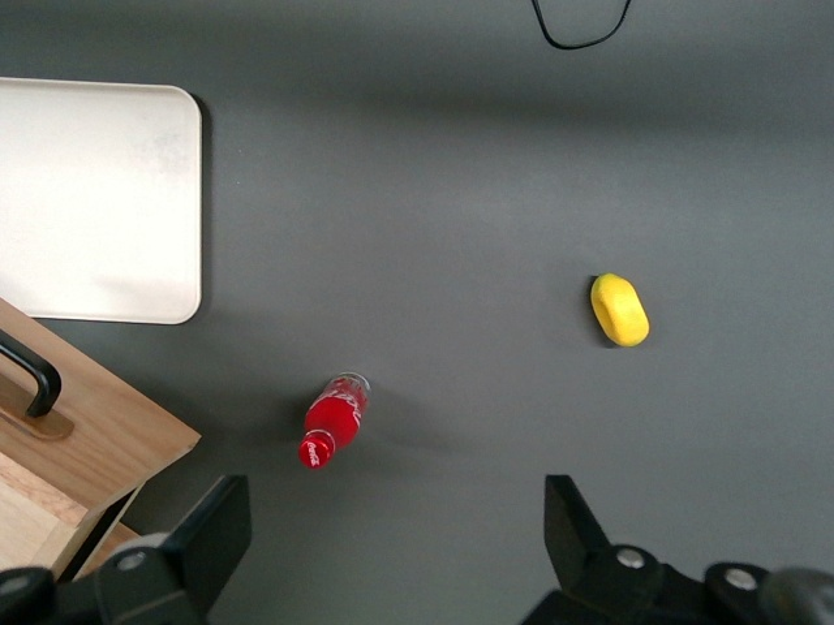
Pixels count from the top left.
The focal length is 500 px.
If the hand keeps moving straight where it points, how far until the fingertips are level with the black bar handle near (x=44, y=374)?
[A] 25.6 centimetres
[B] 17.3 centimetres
B
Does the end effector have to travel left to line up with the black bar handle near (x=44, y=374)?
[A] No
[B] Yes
B
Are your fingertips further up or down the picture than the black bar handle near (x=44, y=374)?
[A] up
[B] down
B
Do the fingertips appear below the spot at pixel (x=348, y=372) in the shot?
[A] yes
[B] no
A
